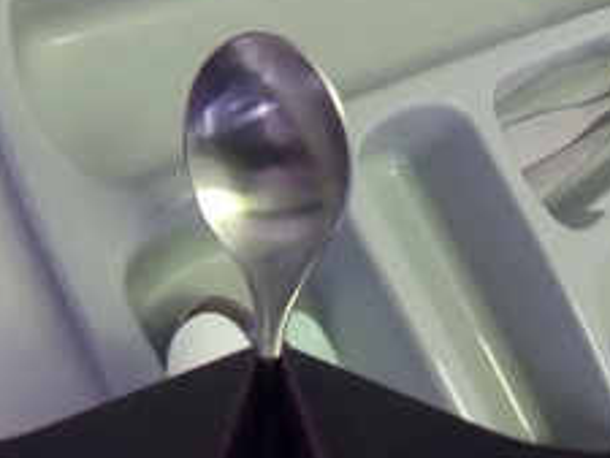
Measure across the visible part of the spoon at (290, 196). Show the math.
Actual size ≈ 2.3 cm
Opposite edges: (196, 196), (348, 196)
Size in the image = 348 - 196 = 152 px
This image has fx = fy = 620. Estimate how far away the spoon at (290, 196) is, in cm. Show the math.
Distance = focal length · actual size / size in the image = 620 · 2.3 / 152 = 9.4 cm
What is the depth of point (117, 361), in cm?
12.8
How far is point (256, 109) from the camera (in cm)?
8.9
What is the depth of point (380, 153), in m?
0.182
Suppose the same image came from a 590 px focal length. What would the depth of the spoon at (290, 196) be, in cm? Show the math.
Distance = focal length · actual size / size in the image = 590 · 2.3 / 152 = 8.9 cm
